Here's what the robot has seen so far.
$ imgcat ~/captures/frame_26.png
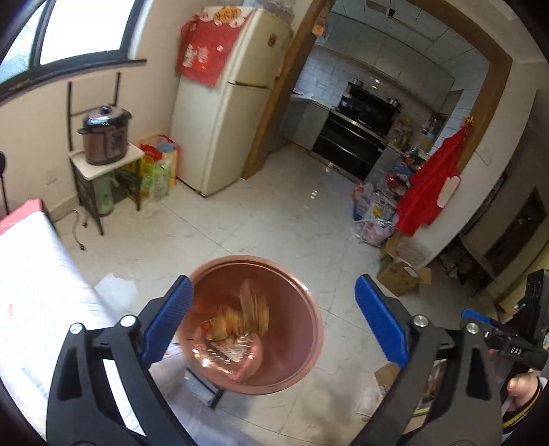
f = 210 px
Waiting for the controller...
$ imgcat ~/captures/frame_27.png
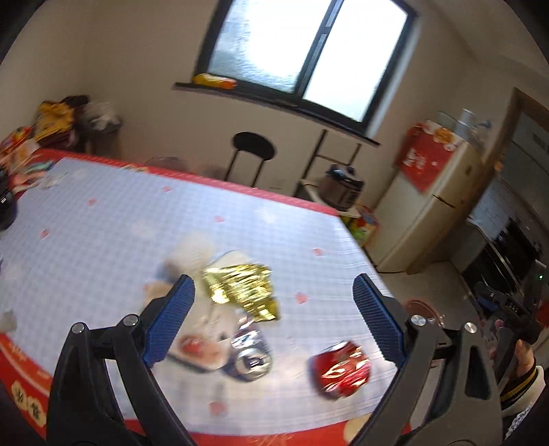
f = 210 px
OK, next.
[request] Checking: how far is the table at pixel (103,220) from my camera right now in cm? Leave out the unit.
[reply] 37.0
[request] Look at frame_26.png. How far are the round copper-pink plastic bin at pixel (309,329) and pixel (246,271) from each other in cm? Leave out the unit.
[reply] 16.6
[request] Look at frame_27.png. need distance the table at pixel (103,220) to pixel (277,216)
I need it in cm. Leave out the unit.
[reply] 46.8
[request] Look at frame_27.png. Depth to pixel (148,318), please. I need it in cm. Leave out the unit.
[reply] 7.0
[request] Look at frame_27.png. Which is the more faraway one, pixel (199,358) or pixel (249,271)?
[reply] pixel (249,271)
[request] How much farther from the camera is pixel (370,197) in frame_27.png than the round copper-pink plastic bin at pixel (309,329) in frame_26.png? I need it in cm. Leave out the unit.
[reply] 156.2
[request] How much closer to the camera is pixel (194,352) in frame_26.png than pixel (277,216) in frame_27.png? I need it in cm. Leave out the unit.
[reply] 36.2
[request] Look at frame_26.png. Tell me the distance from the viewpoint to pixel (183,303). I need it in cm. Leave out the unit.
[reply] 9.7
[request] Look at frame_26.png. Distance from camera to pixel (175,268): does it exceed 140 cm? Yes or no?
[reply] no
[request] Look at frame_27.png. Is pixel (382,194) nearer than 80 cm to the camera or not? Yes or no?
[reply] no
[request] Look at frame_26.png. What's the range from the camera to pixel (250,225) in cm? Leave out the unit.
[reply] 149.9
